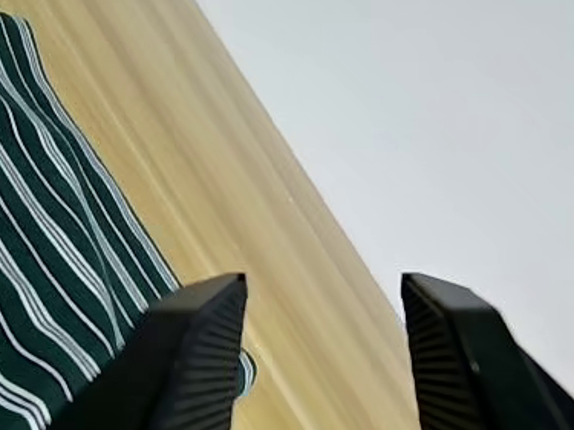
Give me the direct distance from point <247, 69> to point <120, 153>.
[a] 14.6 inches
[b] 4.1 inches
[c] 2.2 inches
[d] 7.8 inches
[a]
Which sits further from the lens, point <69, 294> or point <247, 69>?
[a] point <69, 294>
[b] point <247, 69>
[b]
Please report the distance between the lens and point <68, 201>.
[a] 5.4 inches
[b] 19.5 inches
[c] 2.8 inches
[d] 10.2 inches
[d]
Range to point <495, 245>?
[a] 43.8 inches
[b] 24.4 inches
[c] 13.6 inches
[b]
